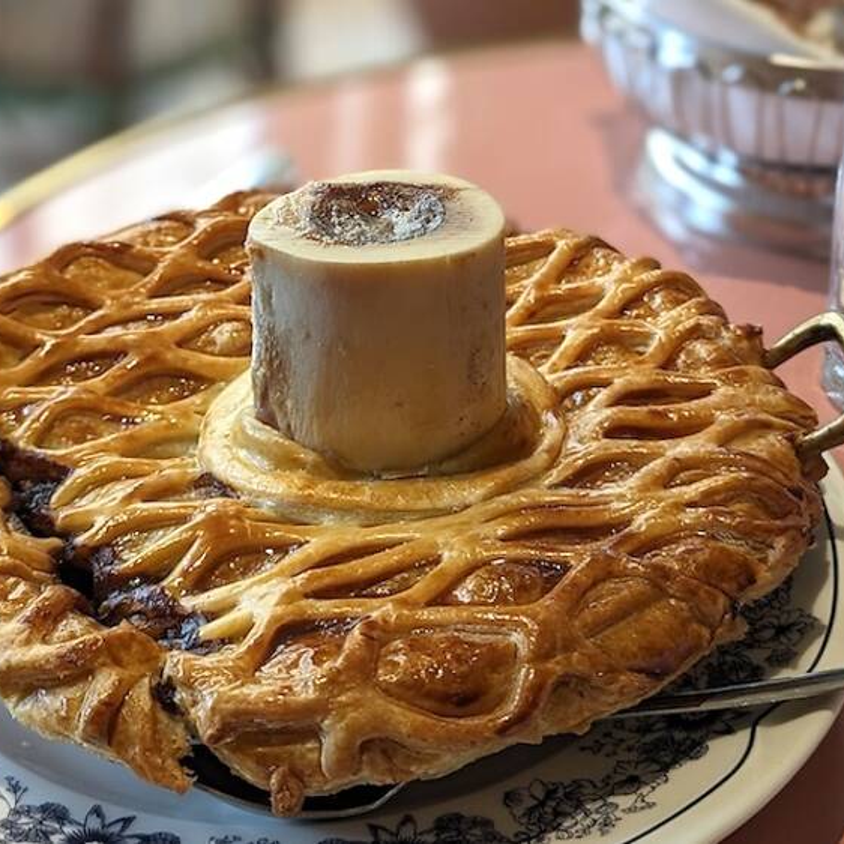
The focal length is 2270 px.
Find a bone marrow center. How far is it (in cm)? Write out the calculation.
Pixel: (379, 317)
Edges: (379, 173), (379, 473)
Span in pixels = 473 - 173 = 300 px
True span ≈ 6.2 cm
Distance = focal length × true span / span in pixels = 2270 × 6.2 / 300 = 46.9 cm
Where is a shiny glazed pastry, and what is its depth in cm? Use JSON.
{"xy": [308, 557], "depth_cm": 45.3}
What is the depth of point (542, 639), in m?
0.431
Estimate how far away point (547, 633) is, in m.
0.432
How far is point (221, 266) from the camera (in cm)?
55.7
